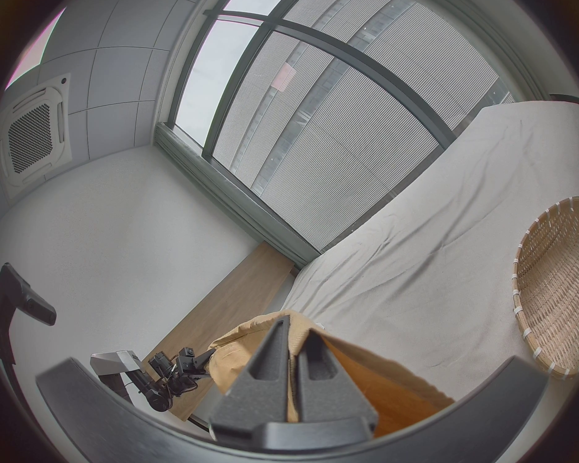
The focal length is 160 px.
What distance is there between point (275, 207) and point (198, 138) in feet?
4.234

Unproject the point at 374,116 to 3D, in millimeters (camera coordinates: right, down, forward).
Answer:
(569, -784, 865)

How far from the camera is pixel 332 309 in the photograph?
627 millimetres

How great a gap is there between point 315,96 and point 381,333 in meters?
1.398

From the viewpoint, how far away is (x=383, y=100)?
0.791m

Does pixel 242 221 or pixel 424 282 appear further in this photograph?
pixel 242 221

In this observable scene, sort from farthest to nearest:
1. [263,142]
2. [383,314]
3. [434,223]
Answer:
[263,142] > [434,223] > [383,314]

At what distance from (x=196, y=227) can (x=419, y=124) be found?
6.346 ft

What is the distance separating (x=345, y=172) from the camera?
3.692ft

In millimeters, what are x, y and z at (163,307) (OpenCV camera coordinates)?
(-834, 495, 827)

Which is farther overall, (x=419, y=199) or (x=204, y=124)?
(x=204, y=124)

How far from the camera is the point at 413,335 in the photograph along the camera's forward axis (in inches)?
10.25

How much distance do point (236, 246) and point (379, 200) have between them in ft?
4.222

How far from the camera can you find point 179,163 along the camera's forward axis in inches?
60.09

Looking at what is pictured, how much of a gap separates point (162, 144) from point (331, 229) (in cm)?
220.4

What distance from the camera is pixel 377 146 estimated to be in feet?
3.105

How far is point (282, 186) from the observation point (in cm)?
140.8

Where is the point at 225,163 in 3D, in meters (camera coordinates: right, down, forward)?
(-0.680, -0.724, 1.570)

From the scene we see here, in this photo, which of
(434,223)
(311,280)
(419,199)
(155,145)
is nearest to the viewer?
(434,223)

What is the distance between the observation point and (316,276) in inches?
42.63

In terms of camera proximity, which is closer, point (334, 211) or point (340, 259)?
point (340, 259)

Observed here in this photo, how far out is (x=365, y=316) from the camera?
44.2 cm

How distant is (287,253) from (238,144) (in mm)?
1157
